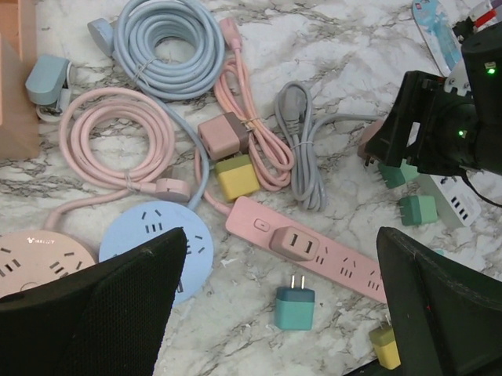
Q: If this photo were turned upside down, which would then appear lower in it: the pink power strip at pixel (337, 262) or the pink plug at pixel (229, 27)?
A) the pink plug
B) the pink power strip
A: A
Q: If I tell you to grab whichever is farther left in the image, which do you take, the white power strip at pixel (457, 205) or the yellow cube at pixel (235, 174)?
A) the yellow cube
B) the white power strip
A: A
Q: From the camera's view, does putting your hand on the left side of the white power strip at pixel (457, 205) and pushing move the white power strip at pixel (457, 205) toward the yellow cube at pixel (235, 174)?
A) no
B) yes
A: A
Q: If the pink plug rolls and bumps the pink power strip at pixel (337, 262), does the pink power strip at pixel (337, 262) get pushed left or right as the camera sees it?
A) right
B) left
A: A
